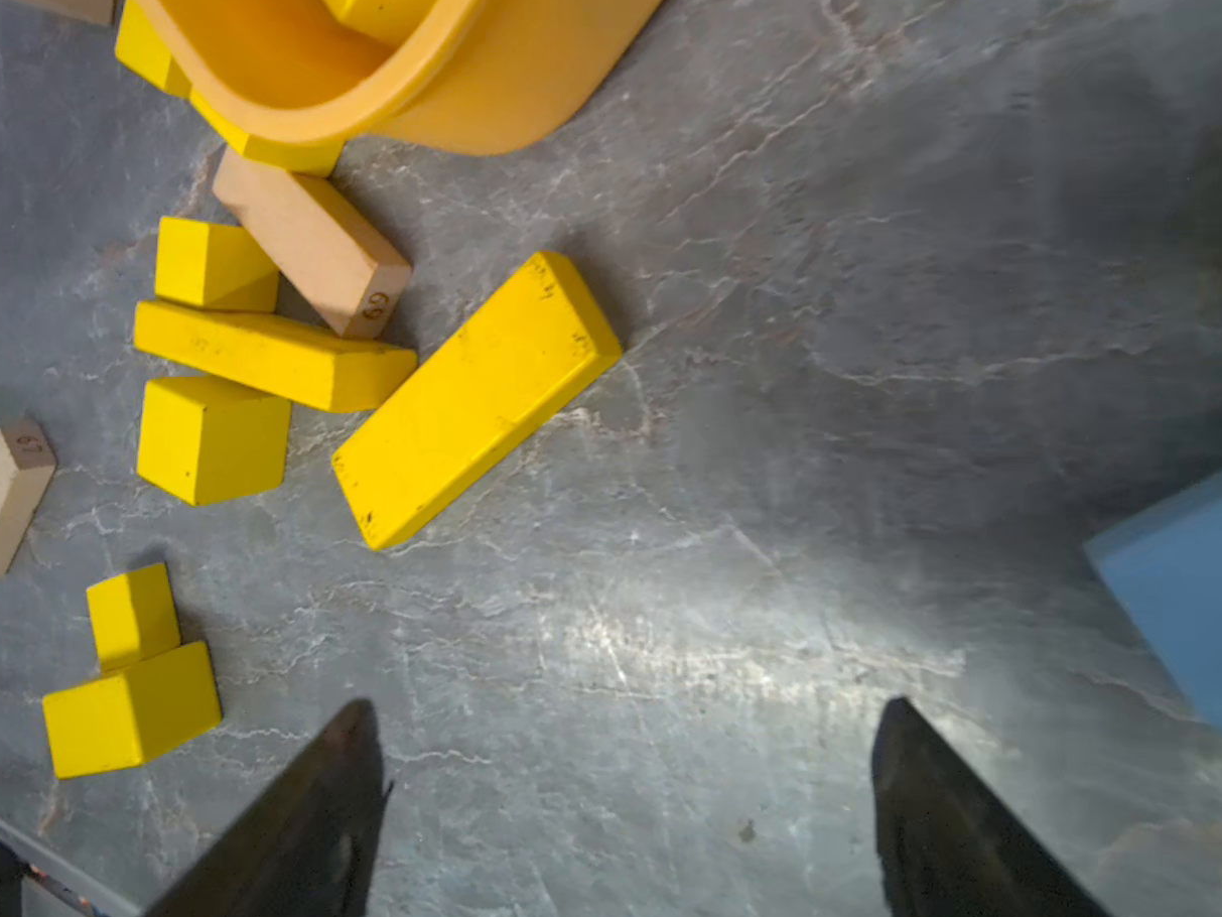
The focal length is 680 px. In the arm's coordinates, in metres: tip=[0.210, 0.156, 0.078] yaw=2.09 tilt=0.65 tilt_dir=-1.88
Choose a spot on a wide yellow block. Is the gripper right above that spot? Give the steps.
Wide yellow block: pixel (537, 347)
Where the gripper would land: (756, 595)
Gap right in the image ≈ -0.050 m
Gap up in the image ≈ 0.053 m
Image right, in the arm's axes = (cos(yaw), sin(yaw)) = (cos(2.09), sin(2.09)) = (-0.496, 0.868)
Image up, in the arm's axes = (-sin(yaw), cos(yaw)) = (-0.868, -0.496)
Move = gap right · image right + gap up · image up = -0.050 · (-0.496, 0.868) + 0.053 · (-0.868, -0.496) = (-0.021, -0.070) m
New position = tip + move = (0.210, 0.156) + (-0.021, -0.070) = (0.189, 0.086) m
Length of the move = √((-0.021)² + (-0.070)²) = 0.073 m
Lined up (within 0.02 m)? 0.073 ≥ 0.02, so no
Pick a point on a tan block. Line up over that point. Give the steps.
Tan block: pixel (335, 259)
Where the gripper would land: (756, 595)
Gap right in the image ≈ -0.119 m
Gap up in the image ≈ 0.076 m
Image right, in the arm's axes = (cos(yaw), sin(yaw)) = (cos(2.09), sin(2.09)) = (-0.496, 0.868)
Image up, in the arm's axes = (-sin(yaw), cos(yaw)) = (-0.868, -0.496)
Move = gap right · image right + gap up · image up = -0.119 · (-0.496, 0.868) + 0.076 · (-0.868, -0.496) = (-0.007, -0.141) m
New position = tip + move = (0.210, 0.156) + (-0.007, -0.141) = (0.203, 0.015) m
Length of the move = √((-0.007)² + (-0.141)²) = 0.141 m
Already lined up (within 0.02 m)? 0.141 ≥ 0.02, so no
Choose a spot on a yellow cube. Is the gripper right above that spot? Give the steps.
Yellow cube: pixel (215, 431)
Where the gripper would land: (756, 595)
Gap right in the image ≈ -0.160 m
Gap up in the image ≈ 0.028 m
Image right, in the arm's axes = (cos(yaw), sin(yaw)) = (cos(2.09), sin(2.09)) = (-0.496, 0.868)
Image up, in the arm's axes = (-sin(yaw), cos(yaw)) = (-0.868, -0.496)
Move = gap right · image right + gap up · image up = -0.160 · (-0.496, 0.868) + 0.028 · (-0.868, -0.496) = (0.055, -0.153) m
New position = tip + move = (0.210, 0.156) + (0.055, -0.153) = (0.265, 0.003) m
Length of the move = √(0.055² + (-0.153)²) = 0.163 m
Lined up (within 0.02 m)? 0.163 ≥ 0.02, so no
